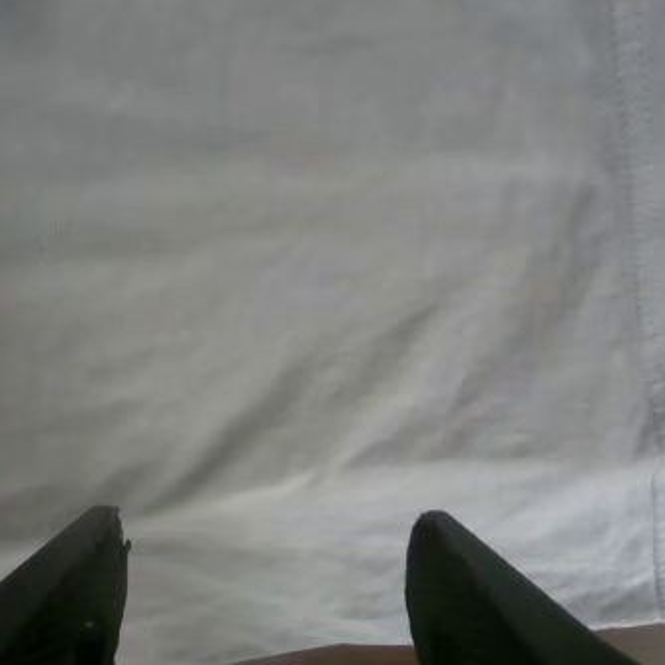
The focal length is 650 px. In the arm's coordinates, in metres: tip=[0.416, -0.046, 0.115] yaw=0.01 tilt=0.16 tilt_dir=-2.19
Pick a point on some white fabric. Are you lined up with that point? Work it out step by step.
White fabric: pixel (180, 233)
Going straight down, the gripper lands at: (305, 204)
Gap right in the image ≈ -0.040 m
Gap up in the image ≈ -0.013 m
Image right, in the arm's axes = (cos(yaw), sin(yaw)) = (cos(0.01), sin(0.01)) = (1.000, 0.010)
Image up, in the arm's axes = (-sin(yaw), cos(yaw)) = (-0.010, 1.000)
Move = gap right · image right + gap up · image up = -0.040 · (1.000, 0.010) + (-0.013) · (-0.010, 1.000) = (-0.040, -0.013) m
Target = tip + move = (0.416, -0.046) + (-0.040, -0.013) = (0.376, -0.059) m
Distance to move = √((-0.040)² + (-0.013)²) = 0.042 m
Lined up (within 0.02 m)? 0.042 ≥ 0.02, so no
